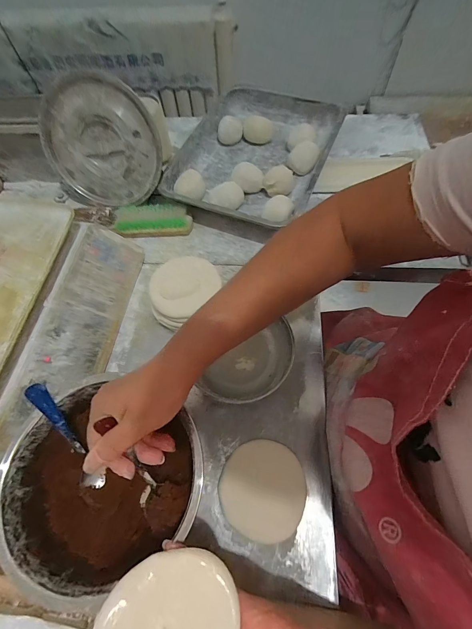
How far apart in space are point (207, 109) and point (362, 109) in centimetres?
68.1

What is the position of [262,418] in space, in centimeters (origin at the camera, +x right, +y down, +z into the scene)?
(3.6, 13.9, 40.9)

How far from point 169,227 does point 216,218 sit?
86 millimetres

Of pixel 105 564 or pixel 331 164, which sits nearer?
pixel 105 564

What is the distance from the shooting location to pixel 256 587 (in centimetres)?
33.9

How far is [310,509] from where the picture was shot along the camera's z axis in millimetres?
371

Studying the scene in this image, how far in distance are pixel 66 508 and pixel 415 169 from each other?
0.48 m

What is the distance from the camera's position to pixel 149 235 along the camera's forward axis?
0.54m

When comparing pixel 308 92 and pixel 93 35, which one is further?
pixel 308 92

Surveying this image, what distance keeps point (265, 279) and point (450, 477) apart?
0.20m

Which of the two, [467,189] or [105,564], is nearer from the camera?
[467,189]

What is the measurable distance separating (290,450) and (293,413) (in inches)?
1.86

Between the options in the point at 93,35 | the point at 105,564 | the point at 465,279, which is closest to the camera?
the point at 465,279

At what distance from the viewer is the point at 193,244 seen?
1.787ft

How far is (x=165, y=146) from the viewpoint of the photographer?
0.61m

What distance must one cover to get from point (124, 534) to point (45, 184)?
62.9cm

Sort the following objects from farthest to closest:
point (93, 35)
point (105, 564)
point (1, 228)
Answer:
point (93, 35) → point (1, 228) → point (105, 564)

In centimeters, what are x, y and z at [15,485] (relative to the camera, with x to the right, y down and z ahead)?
(-22.1, 17.2, 30.7)

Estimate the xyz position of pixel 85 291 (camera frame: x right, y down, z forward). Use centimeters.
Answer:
(-22.0, -3.4, 44.5)

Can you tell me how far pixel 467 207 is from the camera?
0.670 feet

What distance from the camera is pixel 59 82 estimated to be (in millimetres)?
458

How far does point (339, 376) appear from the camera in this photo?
417 mm

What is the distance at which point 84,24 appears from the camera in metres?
1.01
